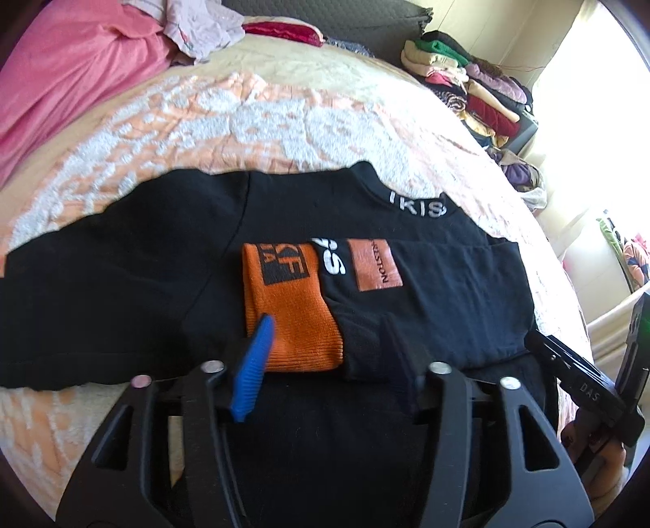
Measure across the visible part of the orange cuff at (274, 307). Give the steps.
Actual size ≈ 5.1 cm
Opposite edges: (244, 309), (326, 305)
Apparent size = √((326 - 244)² + (309 - 305)²) = 82 px
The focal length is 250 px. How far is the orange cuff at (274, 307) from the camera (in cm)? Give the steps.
Distance from the camera = focal length · actual size / apparent size = 250 · 5.1 / 82 = 15.5 cm
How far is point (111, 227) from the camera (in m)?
0.14
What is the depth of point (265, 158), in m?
0.25
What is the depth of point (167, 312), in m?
0.12
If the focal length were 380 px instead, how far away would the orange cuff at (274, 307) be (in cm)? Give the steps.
Distance from the camera = focal length · actual size / apparent size = 380 · 5.1 / 82 = 23.6 cm
